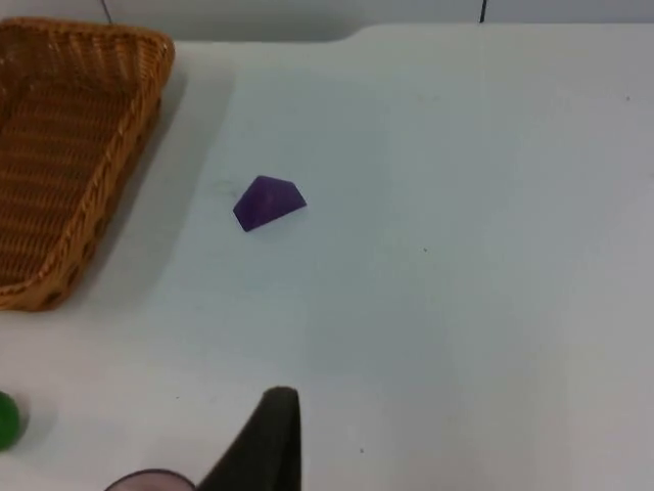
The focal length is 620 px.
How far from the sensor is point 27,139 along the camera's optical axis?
1.910 ft

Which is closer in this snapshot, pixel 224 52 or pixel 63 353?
pixel 63 353

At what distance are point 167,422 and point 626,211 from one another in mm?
401

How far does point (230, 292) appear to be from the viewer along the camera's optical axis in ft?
1.636

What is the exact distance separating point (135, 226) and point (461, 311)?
0.927ft

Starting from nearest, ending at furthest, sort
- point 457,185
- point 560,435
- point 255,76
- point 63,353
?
point 560,435
point 63,353
point 457,185
point 255,76

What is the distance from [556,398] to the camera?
439 mm

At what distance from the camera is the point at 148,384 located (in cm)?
46.1

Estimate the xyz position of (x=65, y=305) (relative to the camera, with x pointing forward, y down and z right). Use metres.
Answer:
(0.500, 0.033, -0.207)

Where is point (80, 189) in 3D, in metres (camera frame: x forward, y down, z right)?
(0.548, -0.064, -0.214)

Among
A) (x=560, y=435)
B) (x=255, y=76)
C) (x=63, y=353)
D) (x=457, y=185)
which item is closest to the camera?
(x=560, y=435)

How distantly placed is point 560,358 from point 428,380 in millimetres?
97

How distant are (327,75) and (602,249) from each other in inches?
12.16

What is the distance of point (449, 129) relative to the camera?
0.580m

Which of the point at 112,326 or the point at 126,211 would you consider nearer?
the point at 112,326

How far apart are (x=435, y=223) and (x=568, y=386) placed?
16.5 centimetres

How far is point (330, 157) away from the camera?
57.0cm

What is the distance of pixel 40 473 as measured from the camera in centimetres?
43.0

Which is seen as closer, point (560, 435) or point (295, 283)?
point (560, 435)

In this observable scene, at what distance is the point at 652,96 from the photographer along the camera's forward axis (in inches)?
23.15

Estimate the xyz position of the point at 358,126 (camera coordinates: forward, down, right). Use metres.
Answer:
(0.588, -0.129, 0.030)

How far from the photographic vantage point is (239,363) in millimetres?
465

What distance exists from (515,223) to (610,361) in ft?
0.435
